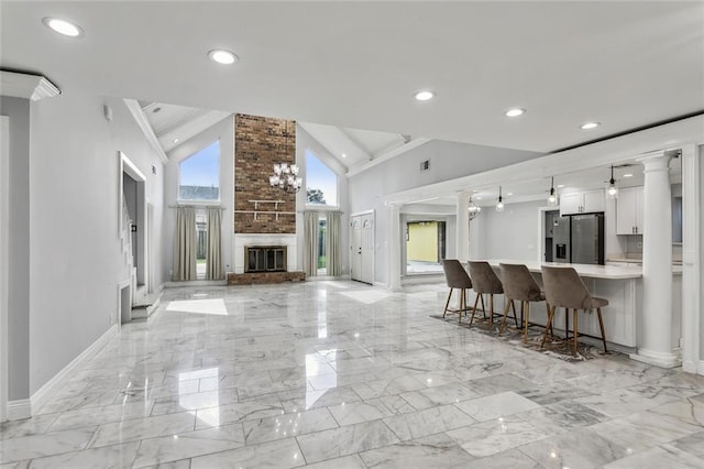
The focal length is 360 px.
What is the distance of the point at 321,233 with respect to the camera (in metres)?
11.4

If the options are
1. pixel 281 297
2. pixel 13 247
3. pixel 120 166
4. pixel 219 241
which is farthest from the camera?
pixel 219 241

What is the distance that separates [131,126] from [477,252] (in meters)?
9.20

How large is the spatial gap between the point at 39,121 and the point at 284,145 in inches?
328

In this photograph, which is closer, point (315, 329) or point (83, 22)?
point (83, 22)

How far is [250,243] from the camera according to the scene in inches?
407

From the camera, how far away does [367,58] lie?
7.47 ft

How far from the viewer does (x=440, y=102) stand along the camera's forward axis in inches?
120

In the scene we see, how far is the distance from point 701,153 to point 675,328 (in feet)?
5.81

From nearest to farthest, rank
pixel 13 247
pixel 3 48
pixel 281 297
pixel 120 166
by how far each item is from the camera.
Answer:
pixel 3 48
pixel 13 247
pixel 120 166
pixel 281 297

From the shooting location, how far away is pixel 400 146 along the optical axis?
823cm

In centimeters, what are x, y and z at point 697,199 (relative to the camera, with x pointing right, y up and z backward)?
(320, 32, -333)

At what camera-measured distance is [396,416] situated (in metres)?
2.54

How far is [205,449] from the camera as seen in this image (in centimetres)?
214

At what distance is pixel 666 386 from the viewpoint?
307 cm

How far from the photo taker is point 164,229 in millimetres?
9664

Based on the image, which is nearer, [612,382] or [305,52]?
[305,52]

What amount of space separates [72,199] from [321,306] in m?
4.34

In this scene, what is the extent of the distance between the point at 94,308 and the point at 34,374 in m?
1.48

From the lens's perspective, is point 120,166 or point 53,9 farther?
point 120,166

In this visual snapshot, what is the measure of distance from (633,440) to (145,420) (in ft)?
10.5

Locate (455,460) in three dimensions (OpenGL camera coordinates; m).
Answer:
(0.59, -1.27, -2.03)

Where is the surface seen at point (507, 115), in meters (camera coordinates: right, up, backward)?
(1.43, 1.10, -3.32)
